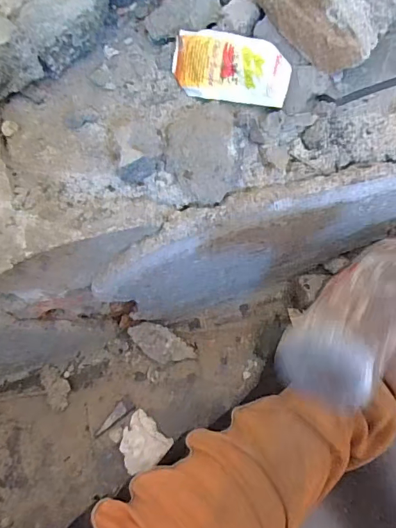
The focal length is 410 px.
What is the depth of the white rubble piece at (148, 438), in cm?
34.6
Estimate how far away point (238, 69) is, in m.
0.245
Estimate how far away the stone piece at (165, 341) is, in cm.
36.6
